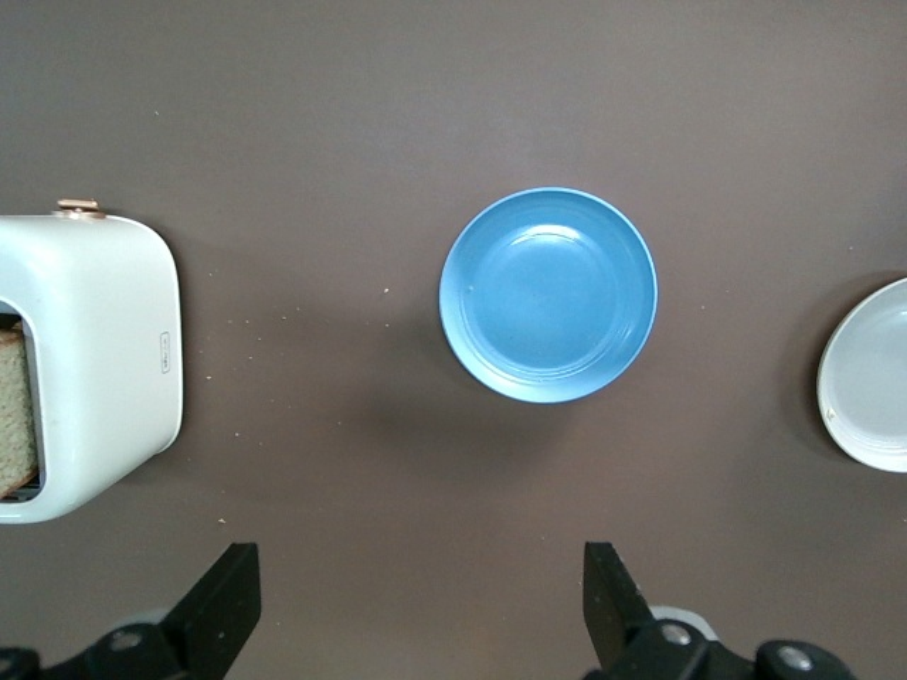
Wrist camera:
### Can you tell me the distance from the gripper's fingers to the blue plate @ column 549, row 295?
About 386mm.

### Along the approach direction, how far is the brown bread slice @ column 12, row 412 past the fingertips?
About 211mm.

### For alignment with the brown bread slice @ column 12, row 412, what lateral step should the arm take?
Left: 298mm.

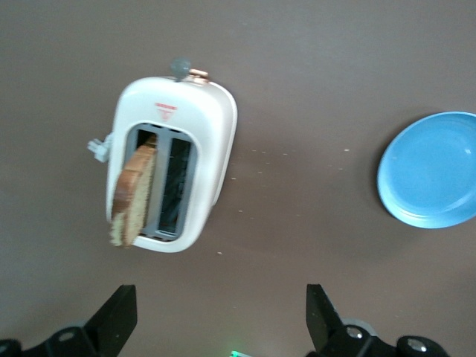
### Can you tell me the distance from the gripper's fingers to the toaster @ column 175, row 159?
About 225mm.

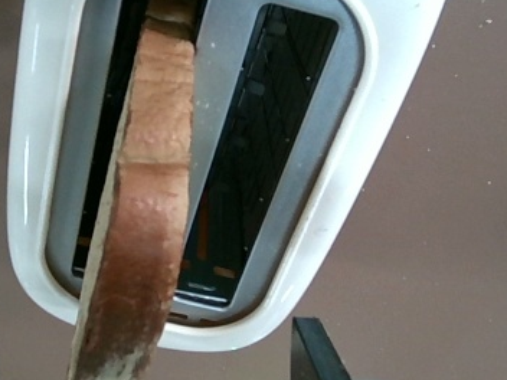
### Can you tell me the distance from the gripper's fingers to the raised top slice @ column 137, row 235?
About 51mm.

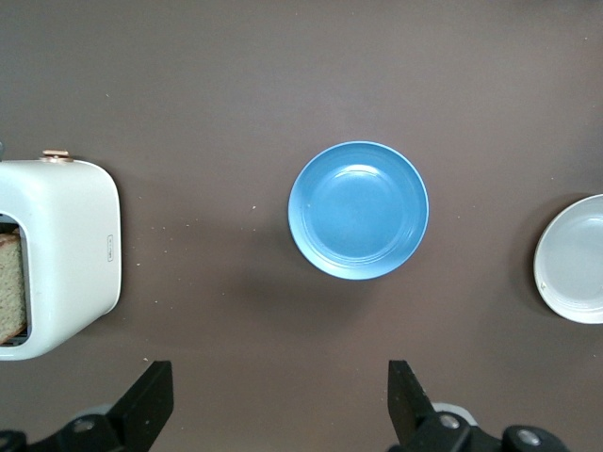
### Can you tell me the distance from the gripper's fingers to the brown bread slice @ column 9, row 287?
About 374mm.

